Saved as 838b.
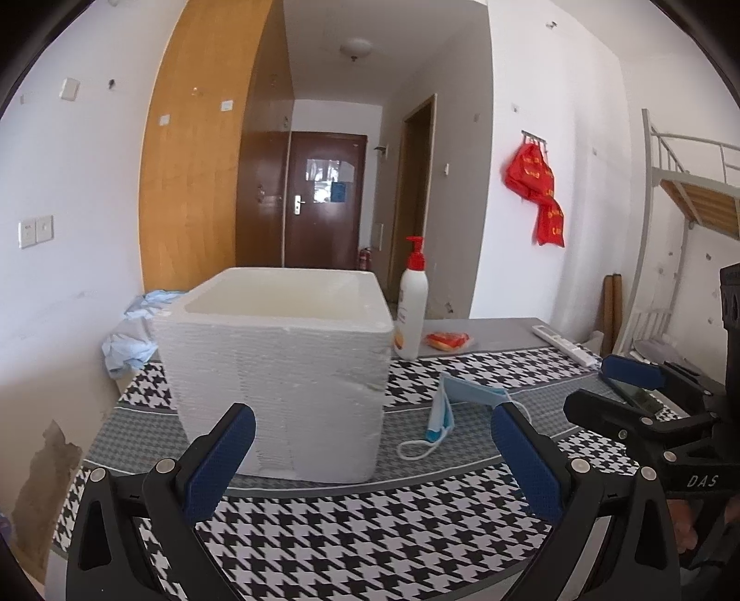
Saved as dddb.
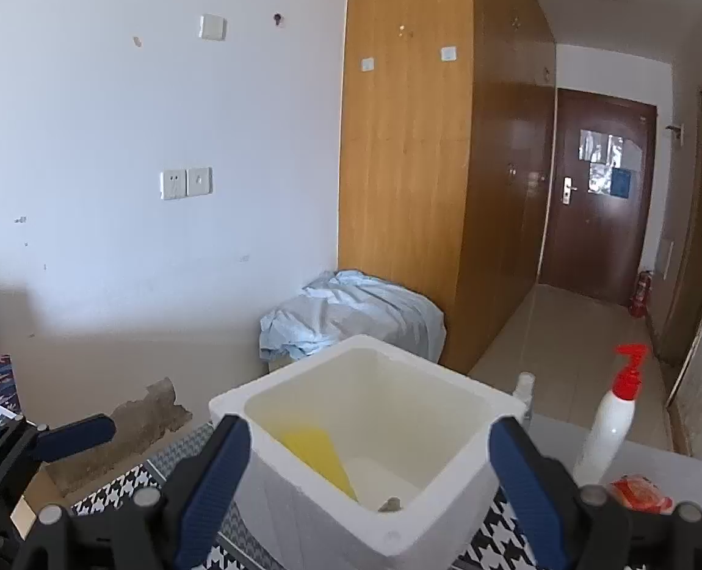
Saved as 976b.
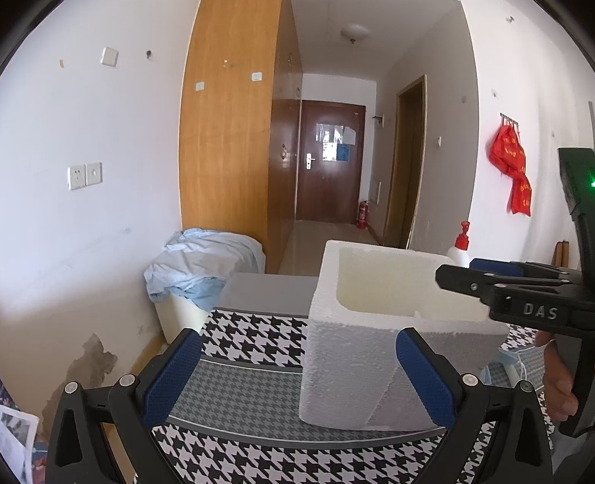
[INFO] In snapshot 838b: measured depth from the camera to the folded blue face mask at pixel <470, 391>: 339 millimetres
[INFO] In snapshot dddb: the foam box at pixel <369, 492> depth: 343 millimetres
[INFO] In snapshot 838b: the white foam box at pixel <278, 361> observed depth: 180 millimetres
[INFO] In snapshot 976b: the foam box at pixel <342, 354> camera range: 158 millimetres
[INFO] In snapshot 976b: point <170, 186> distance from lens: 1255 millimetres
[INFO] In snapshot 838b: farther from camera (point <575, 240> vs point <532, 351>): point <575, 240>
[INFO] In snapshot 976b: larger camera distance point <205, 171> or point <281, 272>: point <281, 272>
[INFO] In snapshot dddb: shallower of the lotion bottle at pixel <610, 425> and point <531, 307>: the lotion bottle at pixel <610, 425>
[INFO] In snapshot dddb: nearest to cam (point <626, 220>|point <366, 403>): point <366, 403>
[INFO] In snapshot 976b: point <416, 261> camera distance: 282 millimetres
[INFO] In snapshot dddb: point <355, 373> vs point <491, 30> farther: point <491, 30>
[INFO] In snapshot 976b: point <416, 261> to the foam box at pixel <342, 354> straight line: 185 millimetres
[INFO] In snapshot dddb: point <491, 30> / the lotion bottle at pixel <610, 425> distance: 1607 millimetres
